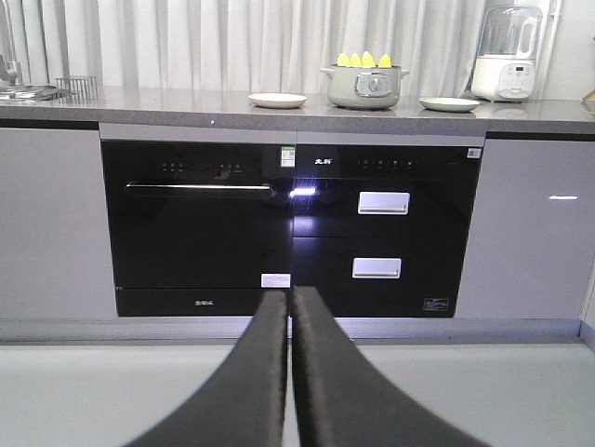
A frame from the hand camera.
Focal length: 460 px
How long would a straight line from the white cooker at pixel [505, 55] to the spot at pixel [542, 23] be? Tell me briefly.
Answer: Best guess: 0.17 m.
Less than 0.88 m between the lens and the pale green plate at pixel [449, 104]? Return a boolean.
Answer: false
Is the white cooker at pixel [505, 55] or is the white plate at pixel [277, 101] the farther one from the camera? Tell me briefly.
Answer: The white cooker, by depth.
